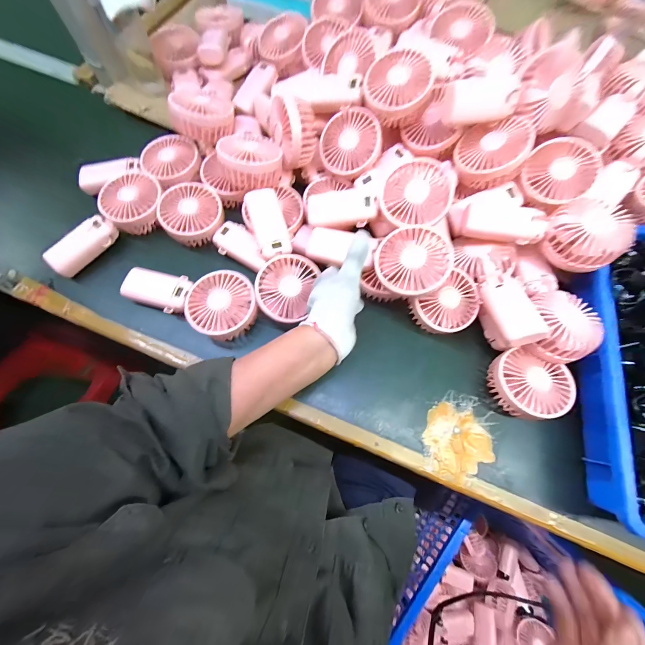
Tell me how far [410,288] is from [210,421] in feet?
0.83

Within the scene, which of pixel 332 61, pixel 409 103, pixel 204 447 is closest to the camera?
pixel 204 447

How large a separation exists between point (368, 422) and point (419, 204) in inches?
11.08

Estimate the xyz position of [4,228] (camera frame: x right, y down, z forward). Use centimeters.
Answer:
(-49.6, -14.8, 44.9)

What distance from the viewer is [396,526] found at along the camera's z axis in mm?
419

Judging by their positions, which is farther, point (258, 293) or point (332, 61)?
point (332, 61)

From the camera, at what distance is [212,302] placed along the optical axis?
364mm

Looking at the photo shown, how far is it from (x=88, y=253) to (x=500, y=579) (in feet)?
3.69

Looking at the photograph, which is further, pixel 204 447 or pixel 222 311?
pixel 222 311

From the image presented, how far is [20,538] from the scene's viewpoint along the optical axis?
0.493 feet

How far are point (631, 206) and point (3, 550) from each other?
680mm

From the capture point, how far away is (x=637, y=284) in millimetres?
351

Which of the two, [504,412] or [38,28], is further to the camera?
[38,28]

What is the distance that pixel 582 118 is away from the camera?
38.2 cm

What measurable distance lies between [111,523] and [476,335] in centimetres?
44.1

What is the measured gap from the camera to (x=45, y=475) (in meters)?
0.18

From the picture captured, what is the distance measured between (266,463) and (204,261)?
1.096 ft

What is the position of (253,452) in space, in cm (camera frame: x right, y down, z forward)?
(-9.6, 18.2, 40.3)

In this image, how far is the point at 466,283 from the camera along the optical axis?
1.263 feet

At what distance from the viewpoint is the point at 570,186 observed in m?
0.37

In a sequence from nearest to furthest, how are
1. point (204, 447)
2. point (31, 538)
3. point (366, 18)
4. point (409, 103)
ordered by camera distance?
point (31, 538) < point (204, 447) < point (409, 103) < point (366, 18)

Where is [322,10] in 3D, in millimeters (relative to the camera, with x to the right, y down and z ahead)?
(0, -518, 477)

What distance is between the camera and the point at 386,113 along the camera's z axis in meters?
0.38
